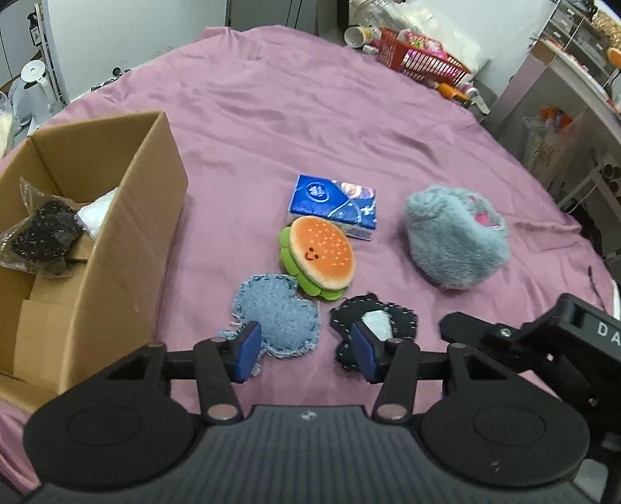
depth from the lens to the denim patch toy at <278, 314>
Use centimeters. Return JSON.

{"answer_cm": 18.6}

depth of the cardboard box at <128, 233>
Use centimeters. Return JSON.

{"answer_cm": 13.4}

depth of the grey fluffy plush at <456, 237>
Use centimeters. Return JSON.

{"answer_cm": 19.8}

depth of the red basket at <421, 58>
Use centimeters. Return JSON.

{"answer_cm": 44.7}

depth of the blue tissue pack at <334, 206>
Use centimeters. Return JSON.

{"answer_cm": 23.0}

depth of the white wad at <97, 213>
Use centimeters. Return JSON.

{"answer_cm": 18.0}

